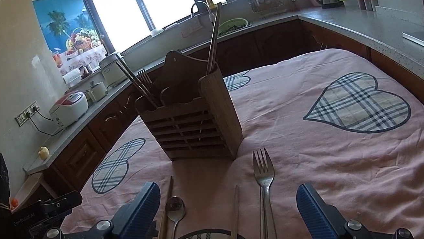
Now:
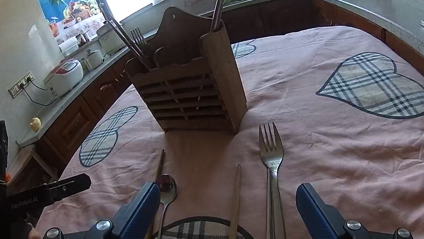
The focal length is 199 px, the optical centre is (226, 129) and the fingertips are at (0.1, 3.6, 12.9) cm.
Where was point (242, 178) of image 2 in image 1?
[240, 196]
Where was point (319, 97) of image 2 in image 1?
[306, 121]
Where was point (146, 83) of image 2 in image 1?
[153, 119]
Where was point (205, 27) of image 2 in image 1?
[202, 68]
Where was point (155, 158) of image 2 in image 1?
[164, 184]
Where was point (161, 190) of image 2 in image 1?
[172, 209]
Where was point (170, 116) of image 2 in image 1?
[176, 147]
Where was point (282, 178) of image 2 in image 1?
[273, 193]
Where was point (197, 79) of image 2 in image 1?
[198, 115]
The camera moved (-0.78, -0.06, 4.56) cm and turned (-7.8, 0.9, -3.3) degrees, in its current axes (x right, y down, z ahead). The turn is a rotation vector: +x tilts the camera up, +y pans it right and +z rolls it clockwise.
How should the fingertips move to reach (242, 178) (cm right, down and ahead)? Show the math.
In image 1: (240, 196)
Lens distortion: too large to triangulate
Depth by eye: about 21.8 cm
Right of the camera = (x - centre x) * depth / focal length = (242 - 226) * 21.8 / 199 = 1.8 cm
Down from the camera = (y - centre y) * depth / focal length = (178 - 129) * 21.8 / 199 = 5.4 cm
Offset = (right, down, depth) - fingertips = (1.8, 5.4, 21.8) - (0.1, 3.6, 12.9) = (1.7, 1.8, 8.9) cm
If I closed now, would that point be between the fingertips? no
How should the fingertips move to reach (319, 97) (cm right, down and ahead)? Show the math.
In image 1: (306, 121)
Lens distortion: too large to triangulate
Depth by eye: about 27.8 cm
Right of the camera: about 14.4 cm
Down from the camera: about -5.0 cm
Offset = (right, down, depth) - fingertips = (14.4, -5.0, 27.8) - (0.1, 3.6, 12.9) = (14.3, -8.6, 14.9) cm
If I closed now, would that point be between the fingertips? no
